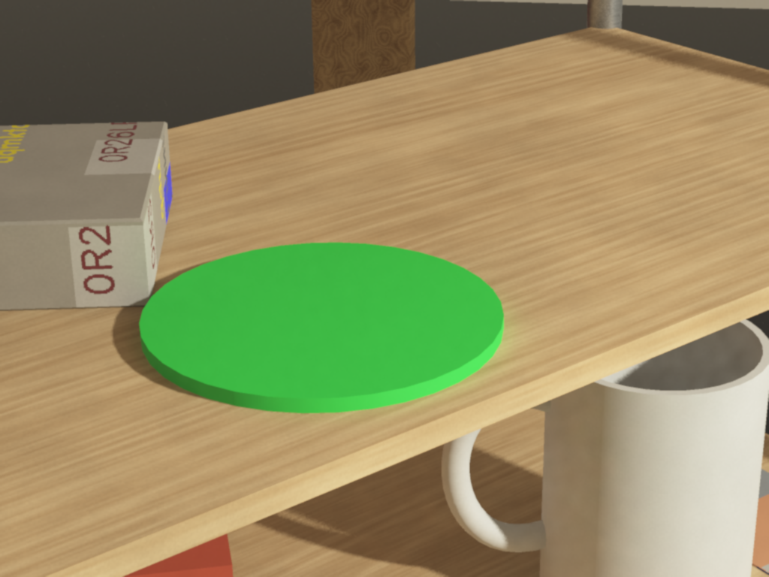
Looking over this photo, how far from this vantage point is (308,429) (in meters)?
0.38

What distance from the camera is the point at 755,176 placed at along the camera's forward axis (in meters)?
0.53

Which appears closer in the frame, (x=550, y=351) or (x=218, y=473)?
(x=218, y=473)

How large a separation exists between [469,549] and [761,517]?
0.382 ft

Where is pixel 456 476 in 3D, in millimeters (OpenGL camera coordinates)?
(25, -65, -559)

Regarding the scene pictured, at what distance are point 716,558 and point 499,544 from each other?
0.251 ft

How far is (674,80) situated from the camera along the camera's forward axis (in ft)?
2.05

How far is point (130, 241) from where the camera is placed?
17.00 inches

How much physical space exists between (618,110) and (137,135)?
7.53 inches

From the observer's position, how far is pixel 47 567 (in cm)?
32.7

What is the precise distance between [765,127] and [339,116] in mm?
154

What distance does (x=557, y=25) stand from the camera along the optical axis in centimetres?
420.6

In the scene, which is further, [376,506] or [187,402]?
[376,506]

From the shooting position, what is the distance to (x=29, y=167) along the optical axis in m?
0.47

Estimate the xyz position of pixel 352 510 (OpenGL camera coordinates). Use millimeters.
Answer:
(-13, -88, -638)

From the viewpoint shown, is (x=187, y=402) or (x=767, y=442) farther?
(x=767, y=442)

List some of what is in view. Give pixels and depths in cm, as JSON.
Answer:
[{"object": "coaster", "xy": [321, 327], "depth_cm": 41.8}]

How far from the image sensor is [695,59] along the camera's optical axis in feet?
2.13
